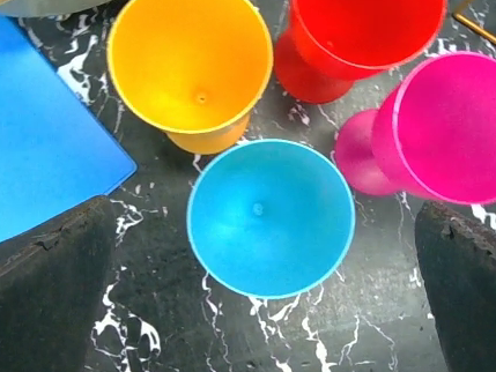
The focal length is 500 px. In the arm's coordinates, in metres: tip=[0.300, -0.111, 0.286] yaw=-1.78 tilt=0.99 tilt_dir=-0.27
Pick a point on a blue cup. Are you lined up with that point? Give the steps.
Blue cup: at (272, 208)
Going straight down, the gripper lands at: (240, 205)
Error right in the image ≈ 0.023 m
Error up in the image ≈ -0.001 m
Image right, in the arm's axes = (cos(yaw), sin(yaw)) = (cos(-1.78), sin(-1.78)) = (-0.208, -0.978)
Image up, in the arm's axes = (-sin(yaw), cos(yaw)) = (0.978, -0.208)
Move = error right × image right + error up × image up = 0.023 × (-0.208, -0.978) + (-0.001) × (0.978, -0.208) = (-0.006, -0.022) m
Target = tip + move = (0.300, -0.111) + (-0.006, -0.022) = (0.294, -0.133) m
Length of the move = √((-0.006)² + (-0.022)²) = 0.023 m
Lined up (within 0.02 m)? 0.023 ≥ 0.02, so no
